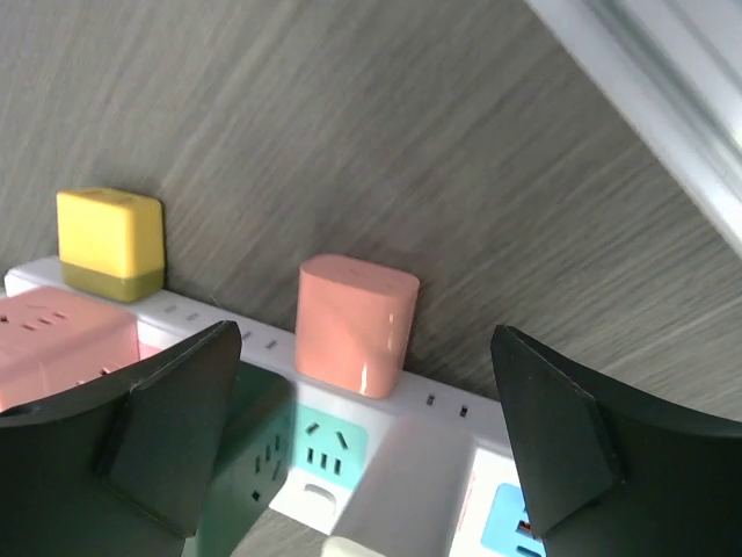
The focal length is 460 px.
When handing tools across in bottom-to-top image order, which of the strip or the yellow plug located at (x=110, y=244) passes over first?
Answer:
The strip.
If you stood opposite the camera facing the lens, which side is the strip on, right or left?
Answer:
Left.
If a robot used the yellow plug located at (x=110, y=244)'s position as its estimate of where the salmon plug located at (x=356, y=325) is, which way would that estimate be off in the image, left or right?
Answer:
Left.
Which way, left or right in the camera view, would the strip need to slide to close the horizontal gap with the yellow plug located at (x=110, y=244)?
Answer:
Left.
